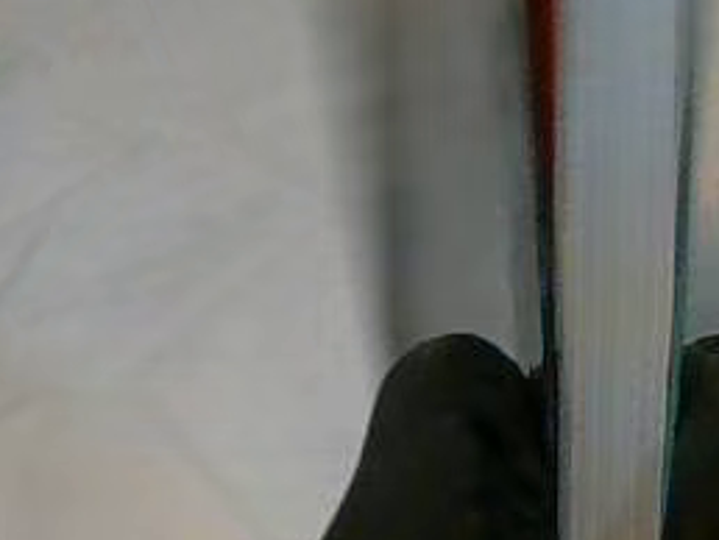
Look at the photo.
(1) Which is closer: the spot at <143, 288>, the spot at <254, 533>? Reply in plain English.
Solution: The spot at <254, 533> is nearer.
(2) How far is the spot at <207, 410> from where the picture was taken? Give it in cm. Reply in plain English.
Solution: Depth: 32.9 cm.
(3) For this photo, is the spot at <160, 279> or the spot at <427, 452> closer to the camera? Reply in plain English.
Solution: I'd say the spot at <427, 452>.
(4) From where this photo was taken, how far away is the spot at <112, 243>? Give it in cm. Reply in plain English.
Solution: Roughly 40.1 cm.
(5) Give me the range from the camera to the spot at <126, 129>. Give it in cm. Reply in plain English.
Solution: That's 45.6 cm.
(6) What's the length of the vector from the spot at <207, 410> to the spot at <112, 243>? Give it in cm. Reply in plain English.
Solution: Just about 9.6 cm.
